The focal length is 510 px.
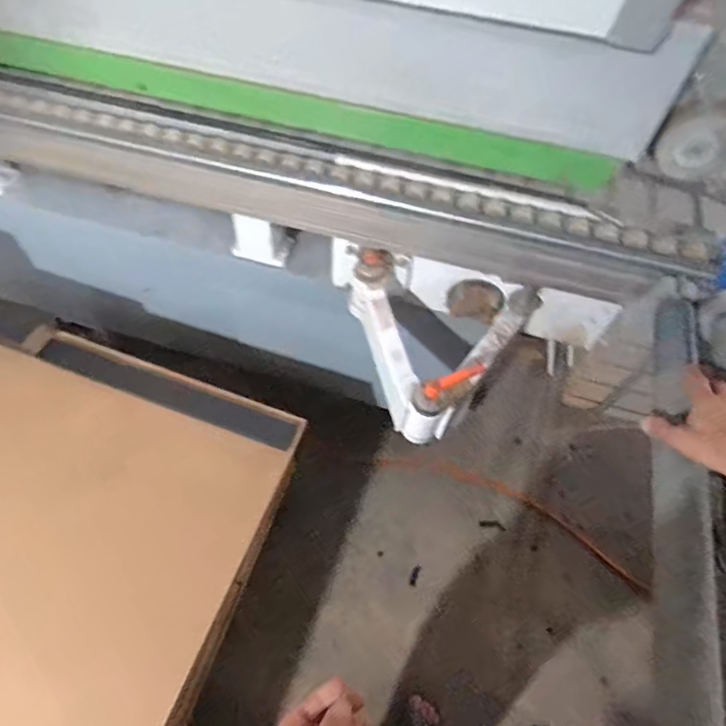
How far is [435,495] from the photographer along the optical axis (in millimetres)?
1500

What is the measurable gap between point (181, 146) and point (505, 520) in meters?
1.242

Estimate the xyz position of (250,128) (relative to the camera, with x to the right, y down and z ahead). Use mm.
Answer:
(-196, -403, 892)

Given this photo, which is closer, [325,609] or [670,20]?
[670,20]

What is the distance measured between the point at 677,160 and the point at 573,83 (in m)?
0.209

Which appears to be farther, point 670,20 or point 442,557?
point 442,557

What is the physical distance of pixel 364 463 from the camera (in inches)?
59.15

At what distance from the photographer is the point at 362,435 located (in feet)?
4.974

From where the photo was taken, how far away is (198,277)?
131.7 centimetres

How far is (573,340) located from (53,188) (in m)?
1.277

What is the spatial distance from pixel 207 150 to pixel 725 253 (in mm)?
837

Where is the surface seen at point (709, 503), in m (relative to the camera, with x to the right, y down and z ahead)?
(0.398, 0.163, 0.598)

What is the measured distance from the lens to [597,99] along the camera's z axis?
0.782 m

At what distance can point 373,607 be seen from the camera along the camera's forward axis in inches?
52.74

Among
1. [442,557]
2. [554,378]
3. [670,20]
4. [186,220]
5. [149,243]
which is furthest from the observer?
[554,378]

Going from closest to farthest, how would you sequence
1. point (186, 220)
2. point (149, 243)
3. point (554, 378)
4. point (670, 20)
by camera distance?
point (670, 20) < point (186, 220) < point (149, 243) < point (554, 378)

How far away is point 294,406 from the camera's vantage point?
1553 mm

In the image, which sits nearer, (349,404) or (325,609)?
(325,609)

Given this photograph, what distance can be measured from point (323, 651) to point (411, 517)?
43.4cm

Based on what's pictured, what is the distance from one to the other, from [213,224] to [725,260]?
0.957m

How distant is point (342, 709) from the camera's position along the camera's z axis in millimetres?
404

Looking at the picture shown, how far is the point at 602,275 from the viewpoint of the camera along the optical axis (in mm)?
861

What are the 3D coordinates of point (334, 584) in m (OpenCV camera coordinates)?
(-0.079, 0.602, 1.344)
